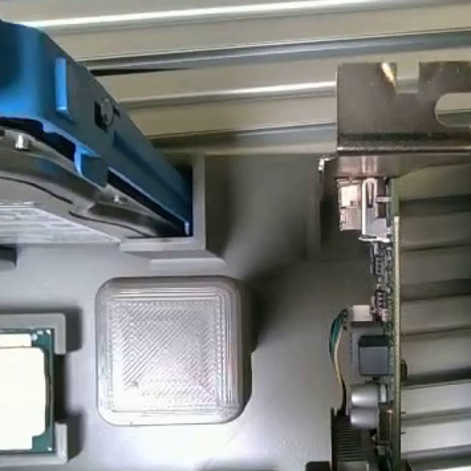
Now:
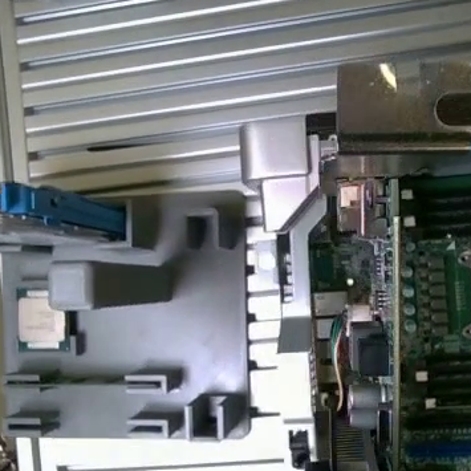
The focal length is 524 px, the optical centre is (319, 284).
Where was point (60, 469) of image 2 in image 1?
out of view
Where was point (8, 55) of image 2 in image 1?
out of view
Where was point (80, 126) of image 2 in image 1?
[75, 30]
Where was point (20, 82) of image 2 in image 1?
out of view
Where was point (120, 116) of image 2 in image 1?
[155, 14]
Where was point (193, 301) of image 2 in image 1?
[295, 354]
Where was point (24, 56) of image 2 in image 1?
out of view
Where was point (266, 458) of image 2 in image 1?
out of view
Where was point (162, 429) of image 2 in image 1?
out of view
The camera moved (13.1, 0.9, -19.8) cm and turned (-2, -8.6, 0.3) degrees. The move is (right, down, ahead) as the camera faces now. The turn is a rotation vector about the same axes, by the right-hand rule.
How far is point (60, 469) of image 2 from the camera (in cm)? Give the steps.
In image 1: out of view, so can't triangulate
Depth by eye ≈ 46.6 cm
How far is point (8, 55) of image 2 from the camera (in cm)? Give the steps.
In image 1: out of view, so can't triangulate
Depth by eye ≈ 46.1 cm
